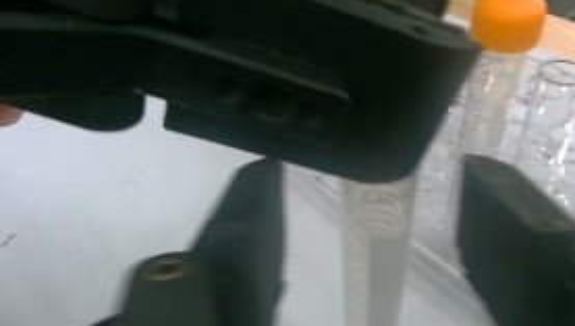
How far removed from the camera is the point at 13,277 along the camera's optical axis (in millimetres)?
233

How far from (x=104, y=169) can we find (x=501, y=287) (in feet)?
0.846

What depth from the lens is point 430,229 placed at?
0.208 metres

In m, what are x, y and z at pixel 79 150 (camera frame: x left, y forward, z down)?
(0.131, 0.306, -0.007)

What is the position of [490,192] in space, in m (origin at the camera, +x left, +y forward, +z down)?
(-0.040, 0.085, 0.006)

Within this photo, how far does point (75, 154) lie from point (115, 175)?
3.9cm

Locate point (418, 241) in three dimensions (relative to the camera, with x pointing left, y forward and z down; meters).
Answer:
(-0.065, 0.215, 0.039)

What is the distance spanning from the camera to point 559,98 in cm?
12.9

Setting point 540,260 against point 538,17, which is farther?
point 538,17

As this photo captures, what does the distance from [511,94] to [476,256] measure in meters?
0.071

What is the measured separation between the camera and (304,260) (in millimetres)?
218

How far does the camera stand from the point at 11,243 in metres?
0.250

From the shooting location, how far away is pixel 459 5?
17.66 inches

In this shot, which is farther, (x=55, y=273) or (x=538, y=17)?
(x=55, y=273)

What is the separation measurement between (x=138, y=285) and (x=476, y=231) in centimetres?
6.5

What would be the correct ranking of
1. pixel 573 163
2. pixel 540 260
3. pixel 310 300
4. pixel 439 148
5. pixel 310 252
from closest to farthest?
pixel 540 260, pixel 573 163, pixel 439 148, pixel 310 300, pixel 310 252

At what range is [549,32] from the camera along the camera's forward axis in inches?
15.47

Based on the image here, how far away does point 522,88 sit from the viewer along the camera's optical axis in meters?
0.141

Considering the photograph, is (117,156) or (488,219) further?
(117,156)

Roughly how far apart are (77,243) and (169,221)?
1.85 inches

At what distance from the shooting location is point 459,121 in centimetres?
16.9

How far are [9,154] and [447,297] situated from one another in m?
0.282

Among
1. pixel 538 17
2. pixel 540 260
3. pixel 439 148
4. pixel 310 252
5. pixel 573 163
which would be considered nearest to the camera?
pixel 540 260
